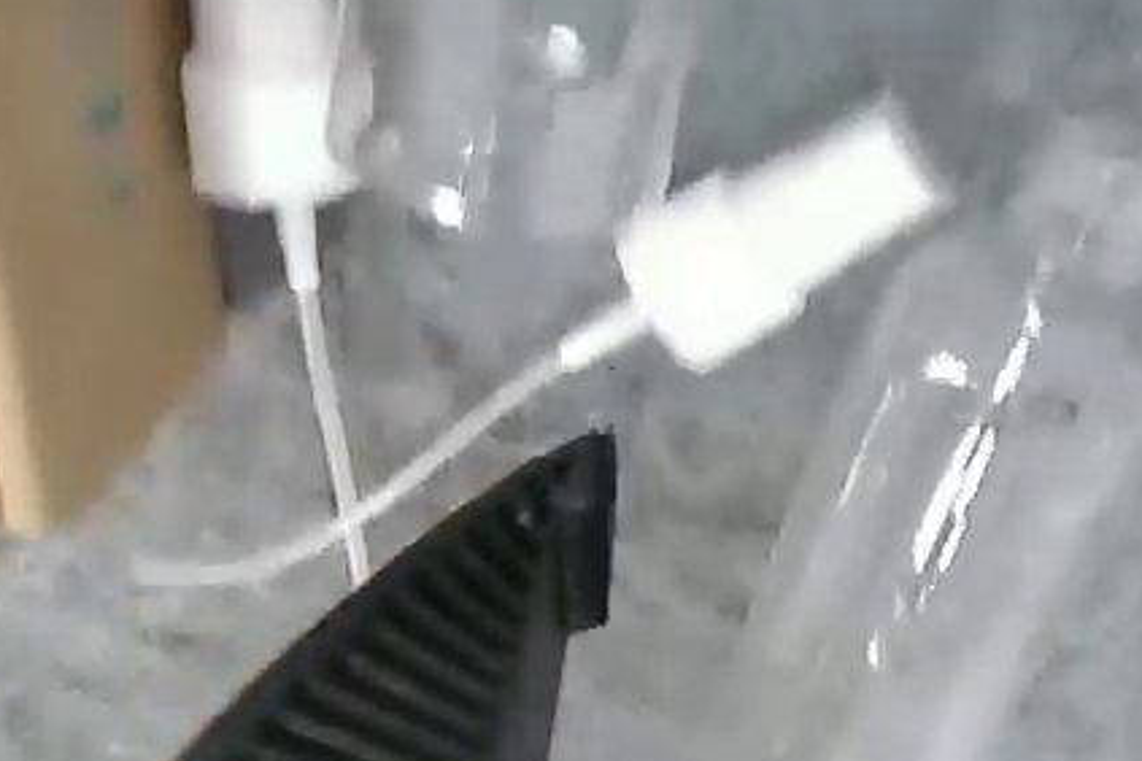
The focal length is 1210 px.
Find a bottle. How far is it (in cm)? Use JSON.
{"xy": [997, 411], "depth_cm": 18.3}
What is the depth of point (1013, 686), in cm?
20.7
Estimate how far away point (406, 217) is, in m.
0.173
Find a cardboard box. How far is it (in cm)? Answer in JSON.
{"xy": [36, 311], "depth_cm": 13.1}
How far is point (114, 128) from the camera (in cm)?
14.2
